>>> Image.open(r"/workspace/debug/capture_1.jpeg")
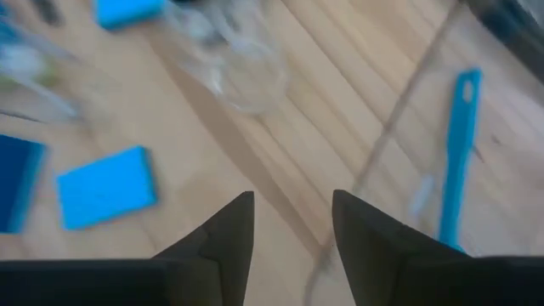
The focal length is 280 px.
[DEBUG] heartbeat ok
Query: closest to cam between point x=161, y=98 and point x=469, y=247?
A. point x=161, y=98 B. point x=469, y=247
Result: B.
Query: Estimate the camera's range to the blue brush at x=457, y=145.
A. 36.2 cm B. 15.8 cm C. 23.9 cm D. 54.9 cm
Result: C.
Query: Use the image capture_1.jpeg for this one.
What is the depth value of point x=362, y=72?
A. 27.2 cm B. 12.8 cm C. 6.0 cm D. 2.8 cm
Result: A.
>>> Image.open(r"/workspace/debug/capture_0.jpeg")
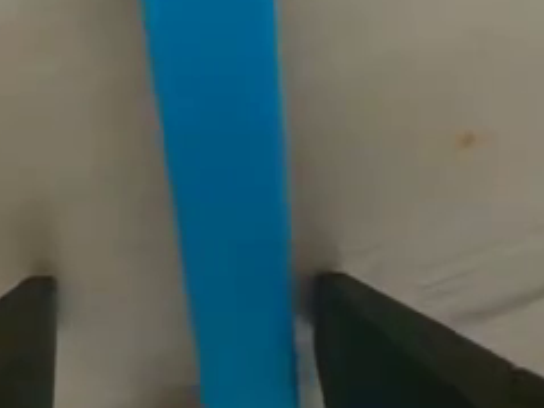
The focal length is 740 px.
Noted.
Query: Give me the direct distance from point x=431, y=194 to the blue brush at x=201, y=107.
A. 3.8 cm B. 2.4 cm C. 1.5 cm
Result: A.
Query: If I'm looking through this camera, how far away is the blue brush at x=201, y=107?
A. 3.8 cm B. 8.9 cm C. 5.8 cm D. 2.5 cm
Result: B.
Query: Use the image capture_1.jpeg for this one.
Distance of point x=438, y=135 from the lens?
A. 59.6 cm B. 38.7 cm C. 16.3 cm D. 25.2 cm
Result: D.
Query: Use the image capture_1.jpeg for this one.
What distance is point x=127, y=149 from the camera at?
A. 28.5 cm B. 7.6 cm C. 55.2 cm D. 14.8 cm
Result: A.
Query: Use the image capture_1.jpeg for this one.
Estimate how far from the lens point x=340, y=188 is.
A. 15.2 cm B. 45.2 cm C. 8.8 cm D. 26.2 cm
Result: D.
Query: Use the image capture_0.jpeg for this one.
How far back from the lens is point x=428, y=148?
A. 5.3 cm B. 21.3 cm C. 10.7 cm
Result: C.
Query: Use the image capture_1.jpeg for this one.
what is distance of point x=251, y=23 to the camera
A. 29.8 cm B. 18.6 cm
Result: A.
